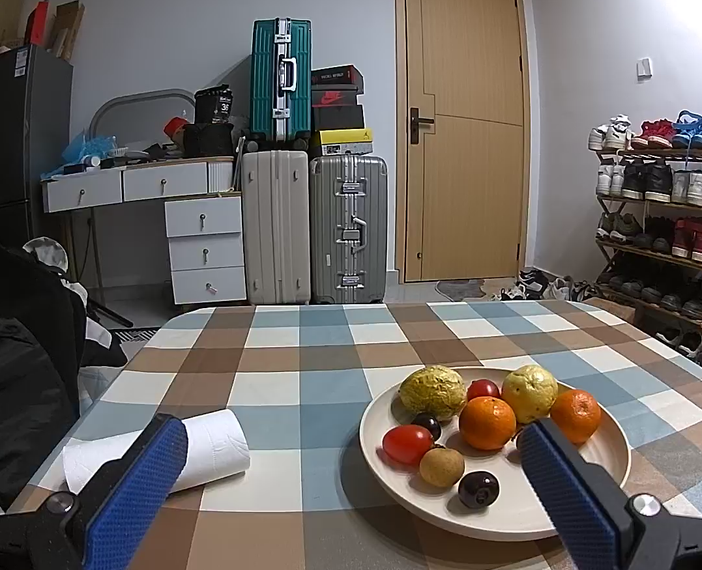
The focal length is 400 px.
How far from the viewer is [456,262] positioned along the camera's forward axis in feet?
9.931

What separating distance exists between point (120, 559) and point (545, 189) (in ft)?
11.284

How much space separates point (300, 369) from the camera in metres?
0.429

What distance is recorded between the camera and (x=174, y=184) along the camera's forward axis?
1.785 m

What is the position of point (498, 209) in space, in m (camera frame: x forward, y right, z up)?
(3.005, 1.167, 0.608)

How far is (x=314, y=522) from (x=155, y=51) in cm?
285.4

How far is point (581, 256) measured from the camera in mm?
2557

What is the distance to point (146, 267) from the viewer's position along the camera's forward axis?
2.339m

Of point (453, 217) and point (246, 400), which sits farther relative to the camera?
point (453, 217)

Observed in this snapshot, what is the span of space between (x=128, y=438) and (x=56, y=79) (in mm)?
2611

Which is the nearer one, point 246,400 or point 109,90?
point 246,400

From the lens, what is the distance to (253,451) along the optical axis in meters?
0.289

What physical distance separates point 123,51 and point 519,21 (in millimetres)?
3097

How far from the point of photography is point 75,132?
2081mm

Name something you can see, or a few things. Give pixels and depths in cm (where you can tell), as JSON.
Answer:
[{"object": "shoe rack", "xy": [664, 217], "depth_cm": 151.8}, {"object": "brown longan", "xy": [440, 466], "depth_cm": 24.0}, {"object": "white paper roll", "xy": [215, 447], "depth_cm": 24.0}, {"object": "cream plate", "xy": [611, 466]}]

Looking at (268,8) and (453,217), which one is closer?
(268,8)

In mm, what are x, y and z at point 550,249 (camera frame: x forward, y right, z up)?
(2942, 1601, 301)

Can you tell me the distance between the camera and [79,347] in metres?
0.648
